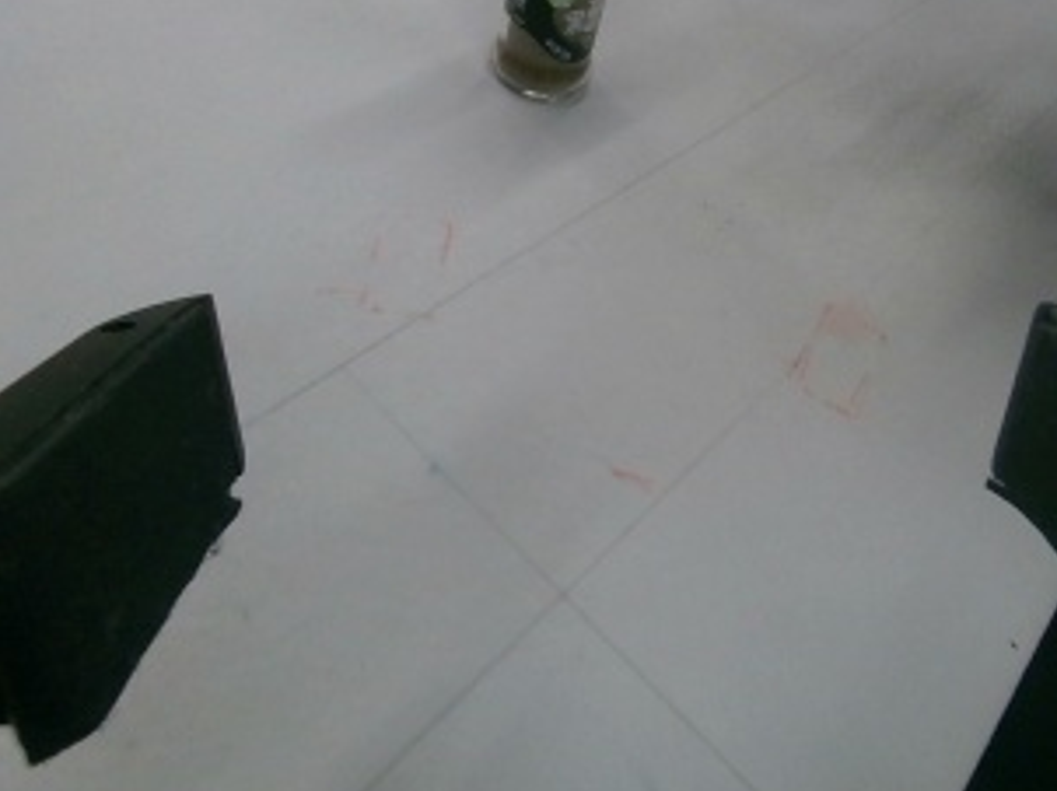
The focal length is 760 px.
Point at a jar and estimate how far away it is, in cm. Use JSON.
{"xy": [551, 36], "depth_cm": 28.4}
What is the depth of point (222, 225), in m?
0.241
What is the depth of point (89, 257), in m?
0.224
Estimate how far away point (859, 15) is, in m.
0.401
